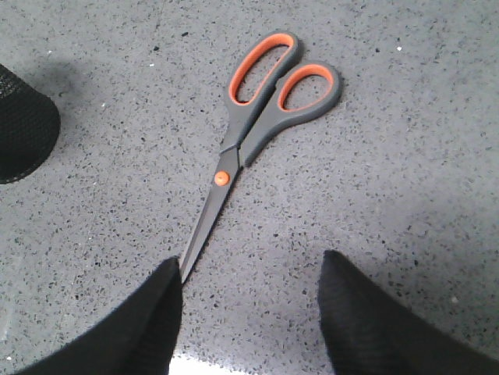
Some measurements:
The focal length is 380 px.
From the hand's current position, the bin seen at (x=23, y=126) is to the left.
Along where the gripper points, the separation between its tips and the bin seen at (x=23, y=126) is 0.19 meters.
